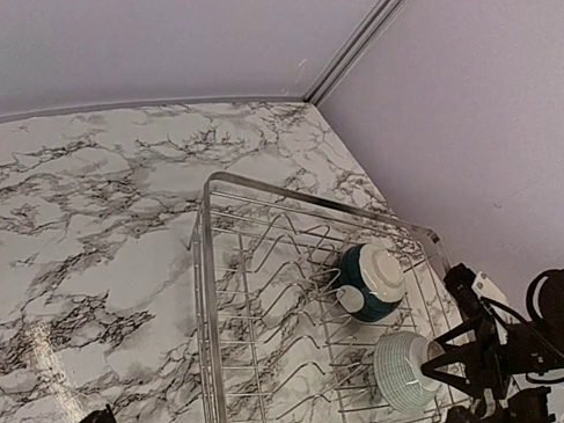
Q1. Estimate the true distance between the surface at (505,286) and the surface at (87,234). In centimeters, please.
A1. 73.1 cm

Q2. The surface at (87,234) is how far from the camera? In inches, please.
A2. 16.2 in

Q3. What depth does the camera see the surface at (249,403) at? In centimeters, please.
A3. 39.6 cm

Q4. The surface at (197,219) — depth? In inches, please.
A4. 18.0 in

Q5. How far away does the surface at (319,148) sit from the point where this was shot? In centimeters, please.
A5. 78.1 cm

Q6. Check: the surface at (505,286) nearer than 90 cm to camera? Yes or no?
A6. Yes

